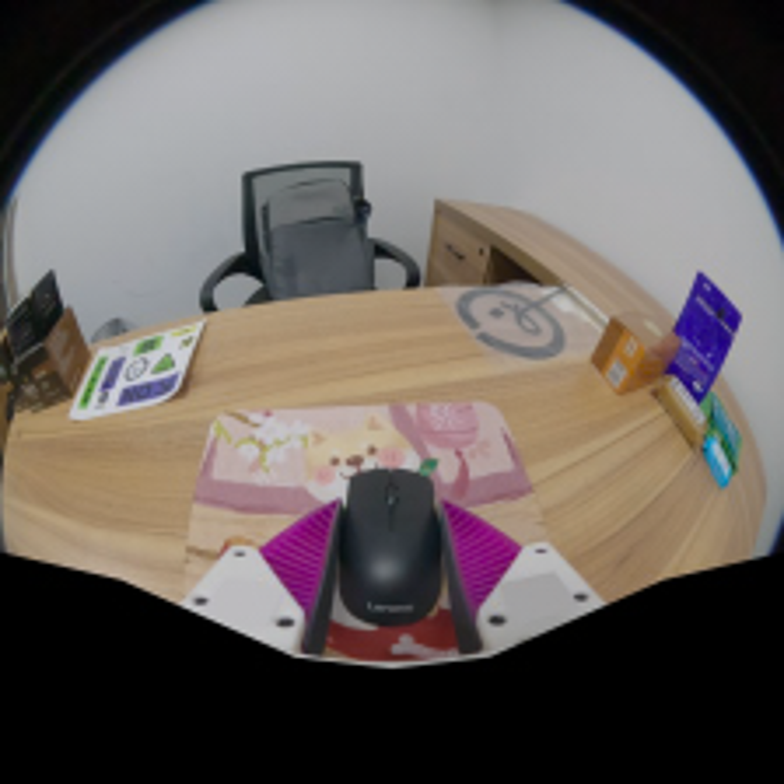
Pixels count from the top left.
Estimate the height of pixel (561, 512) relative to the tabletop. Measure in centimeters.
0.0
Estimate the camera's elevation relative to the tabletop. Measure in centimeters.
19.8
